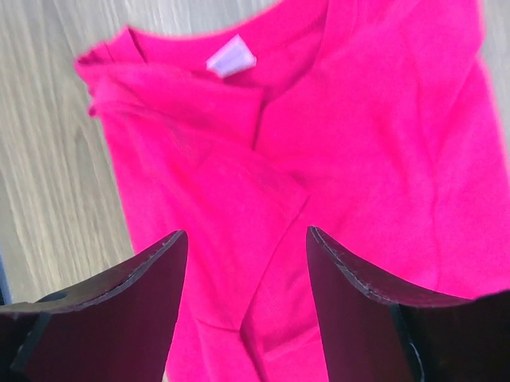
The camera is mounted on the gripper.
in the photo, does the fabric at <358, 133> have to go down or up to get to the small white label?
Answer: up
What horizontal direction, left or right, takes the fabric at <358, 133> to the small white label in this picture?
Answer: left
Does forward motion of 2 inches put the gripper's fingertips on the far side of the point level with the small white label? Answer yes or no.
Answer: no
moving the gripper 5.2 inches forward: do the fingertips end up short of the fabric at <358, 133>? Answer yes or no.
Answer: no
